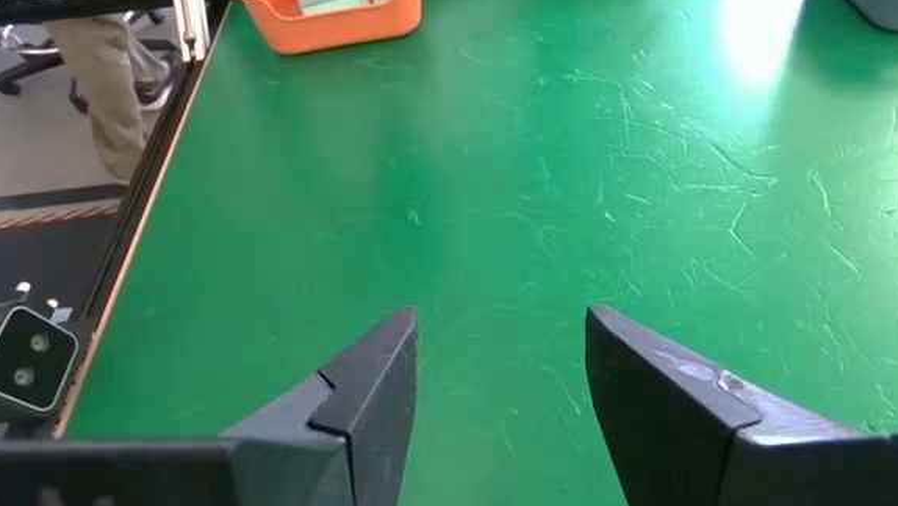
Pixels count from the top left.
(1) how much do we translate the arm in the plane perpendicular to the gripper's axis to target the orange tray seen at (296, 33)
Give it in metres.
Solution: left: 0.149 m, up: 0.073 m
(2) How much approach distance remains between the fingertips and the orange tray seen at (296, 33), in metres?
Solution: 0.360 m
